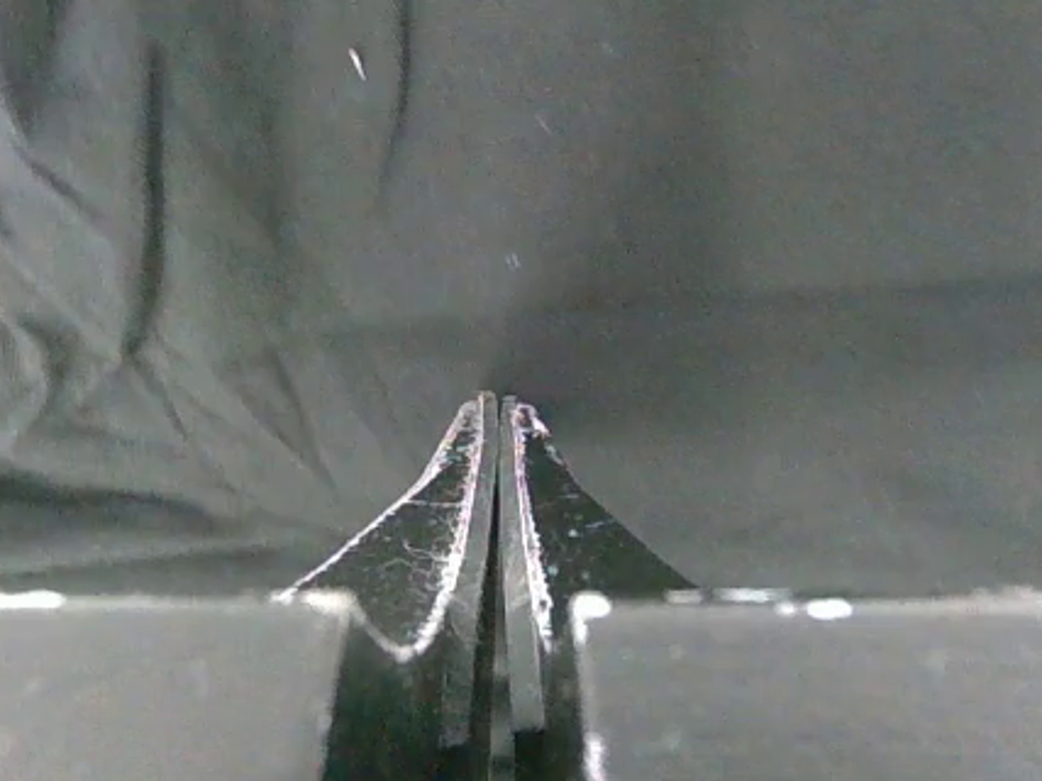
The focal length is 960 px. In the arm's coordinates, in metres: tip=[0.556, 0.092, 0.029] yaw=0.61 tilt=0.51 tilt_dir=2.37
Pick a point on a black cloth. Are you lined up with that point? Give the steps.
Black cloth: pixel (669, 74)
Going straight down, the gripper lands at: (500, 418)
Error right in the image ≈ 0.024 m
Error up in the image ≈ 0.054 m
Image right, in the arm's axes = (cos(yaw), sin(yaw)) = (cos(0.61), sin(0.61)) = (0.820, 0.573)
Image up, in the arm's axes = (-sin(yaw), cos(yaw)) = (-0.573, 0.820)
Move = error right × image right + error up × image up = 0.024 × (0.820, 0.573) + 0.054 × (-0.573, 0.820) = (-0.011, 0.058) m
Goal = tip + move = (0.556, 0.092) + (-0.011, 0.058) = (0.545, 0.150) m
Distance to move = √((-0.011)² + 0.058²) = 0.059 m
Lined up (within 0.02 m)? 0.059 ≥ 0.02, so no
